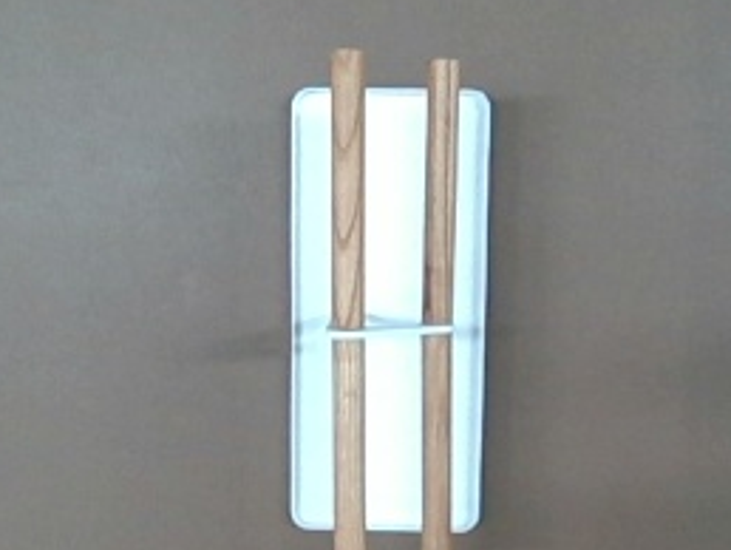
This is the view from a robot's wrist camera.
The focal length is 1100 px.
Checking: how far is the spot at (647, 143) from my camera right now?
60.5 centimetres
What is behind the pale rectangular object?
A plain brownish-grey surface
how far apart the spot at (647, 143) and the tray seen at (389, 307)
17.1 centimetres
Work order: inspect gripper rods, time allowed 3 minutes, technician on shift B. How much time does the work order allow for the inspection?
3 minutes
Could you tell me how far apart the spot at (208, 97) and the spot at (596, 259) really are?
22.7 centimetres
Please report the distance between the lens and the tray seen at (389, 307).
56.0 centimetres
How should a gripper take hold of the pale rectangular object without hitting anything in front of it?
Approach it from an exposed side edge, keeping clear of the wooden rods and the thin white strip that cross in front of it.
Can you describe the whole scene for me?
Two wooden rods run up from the bottom of the view, with a thin white strip crossing them. Past them is a pale rectangular object with rounded corners, set against a plain brownish-grey background.
